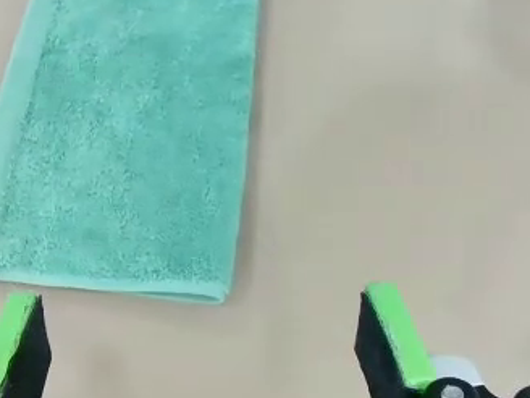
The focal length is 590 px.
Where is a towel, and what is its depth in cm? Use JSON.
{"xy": [112, 182], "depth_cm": 38.3}
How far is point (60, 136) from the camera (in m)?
0.398
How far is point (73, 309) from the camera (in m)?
0.347
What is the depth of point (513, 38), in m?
0.438
